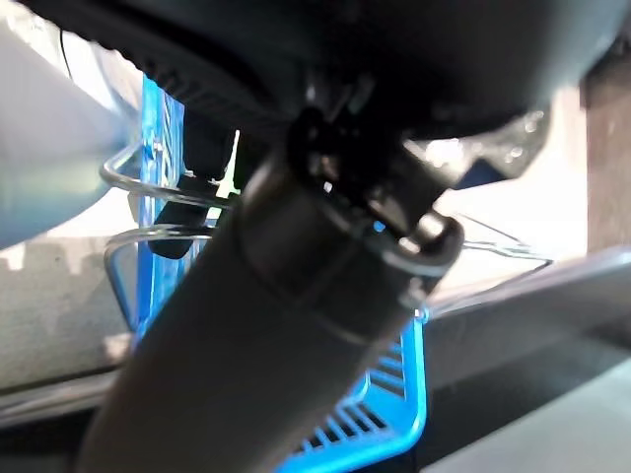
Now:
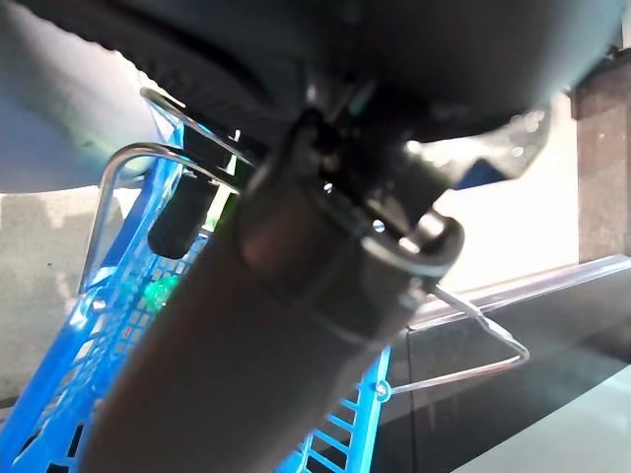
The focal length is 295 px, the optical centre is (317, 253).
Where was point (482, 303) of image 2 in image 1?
[484, 295]
